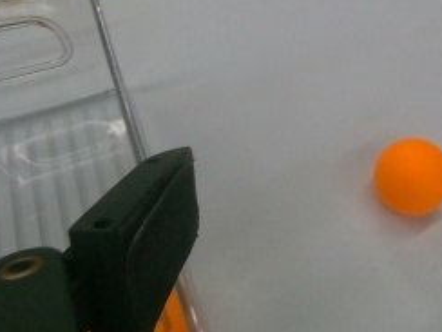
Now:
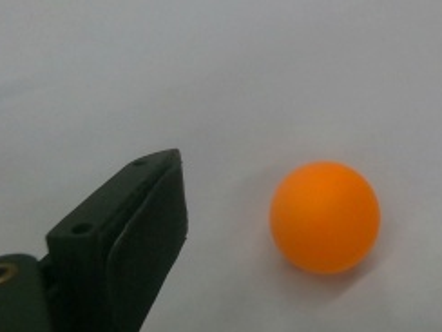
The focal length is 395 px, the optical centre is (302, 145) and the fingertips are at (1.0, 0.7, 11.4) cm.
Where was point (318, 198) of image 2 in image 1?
[407, 164]
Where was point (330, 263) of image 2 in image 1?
[415, 209]
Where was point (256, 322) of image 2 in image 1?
[361, 246]
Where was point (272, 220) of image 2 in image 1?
[376, 177]
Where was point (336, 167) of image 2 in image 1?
[420, 142]
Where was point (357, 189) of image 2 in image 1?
[435, 158]
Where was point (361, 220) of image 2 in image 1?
[438, 180]
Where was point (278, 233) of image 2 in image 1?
[381, 185]
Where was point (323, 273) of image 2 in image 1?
[410, 214]
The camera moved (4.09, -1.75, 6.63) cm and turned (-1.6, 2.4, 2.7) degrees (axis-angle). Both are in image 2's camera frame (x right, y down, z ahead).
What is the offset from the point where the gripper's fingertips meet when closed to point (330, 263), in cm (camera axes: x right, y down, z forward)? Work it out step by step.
Match in image 1: (415, 209)
Lens distortion: small
Without the rotation = (415, 209) rotated by (1.6, -2.4, -2.7) degrees = (399, 192)
Shift in y = 192 − 263 = -71 px
Pixels from centre = 192 − 145 = 47 px
Depth = (focal length × move down − pixels from centre × move ahead) / shift = (395 × (-1.75) − 47 × 6.63) / (-71) = (-691.25 − 311.61) / (-71) = -1002.86 / (-71) = 14.1 cm
Right of the camera = (x − centre x) × depth / focal length = (330 − 302) × 14.1 / 395 = 1.0 cm
Down from the camera = (y − centre y) × depth / focal length = (263 − 145) × 14.1 / 395 = 4.2 cm
From the fingertips = (right, down, depth) − fingertips = (1.0, 4.2, 14.1) − (1.0, 0.7, 11.4) = (0.0, 3.5, 2.7) cm
Between the fingers? no
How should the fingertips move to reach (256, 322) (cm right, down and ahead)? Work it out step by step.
Match in image 1: (361, 246)
Lens distortion: small
Without the rotation = (361, 246) rotated by (1.6, -2.4, -2.7) degrees = (348, 231)
Shift in x = 348 − 256 = 92 px
Pixels from centre = 348 − 302 = 46 px
Depth = (focal length × move right − pixels from centre × move ahead) / shift = (395 × 4.09 − 46 × 6.63) / 92 = (1615.55 − 304.98) / 92 = 1310.57 / 92 = 14.2 cm
Right of the camera = (x − centre x) × depth / focal length = (256 − 302) × 14.2 / 395 = -1.7 cm
Down from the camera = (y − centre y) × depth / focal length = (322 − 145) × 14.2 / 395 = 6.4 cm
From the fingertips = (right, down, depth) − fingertips = (-1.7, 6.4, 14.2) − (1.0, 0.7, 11.4) = (-2.7, 5.7, 2.8) cm
Between the fingers? no
